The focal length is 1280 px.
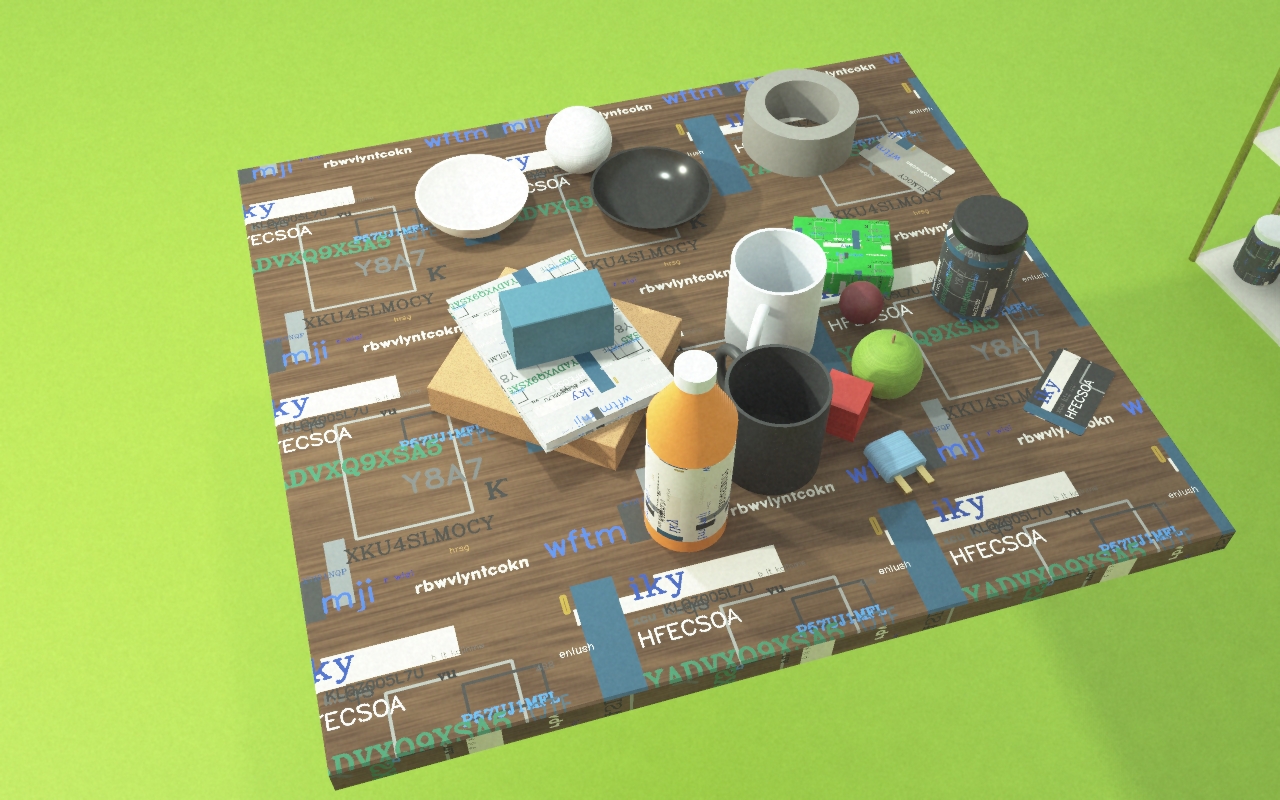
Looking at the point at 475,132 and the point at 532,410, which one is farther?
the point at 475,132

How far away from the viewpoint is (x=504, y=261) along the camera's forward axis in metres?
1.22

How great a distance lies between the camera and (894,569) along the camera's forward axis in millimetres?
1010

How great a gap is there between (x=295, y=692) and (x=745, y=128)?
95.1cm

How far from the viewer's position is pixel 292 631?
174.8 cm

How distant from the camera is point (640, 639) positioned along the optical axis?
968 mm

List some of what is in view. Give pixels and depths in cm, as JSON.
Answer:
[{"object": "ball", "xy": [578, 139], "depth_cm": 125.1}]

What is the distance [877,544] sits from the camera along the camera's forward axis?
1024 millimetres

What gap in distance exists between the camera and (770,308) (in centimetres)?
107.9

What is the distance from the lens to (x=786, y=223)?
1259 mm

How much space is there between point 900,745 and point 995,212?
80.8 centimetres

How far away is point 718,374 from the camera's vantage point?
1.09 meters

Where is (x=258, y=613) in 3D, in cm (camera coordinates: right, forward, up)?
(-52.7, 176.5, -29.5)

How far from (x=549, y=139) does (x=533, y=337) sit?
0.30m

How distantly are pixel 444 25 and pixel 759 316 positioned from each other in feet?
5.87

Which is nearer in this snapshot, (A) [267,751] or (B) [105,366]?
(A) [267,751]

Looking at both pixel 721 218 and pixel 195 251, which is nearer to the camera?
pixel 721 218

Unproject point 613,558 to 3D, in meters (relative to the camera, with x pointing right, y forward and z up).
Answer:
(-0.021, 1.013, -0.126)
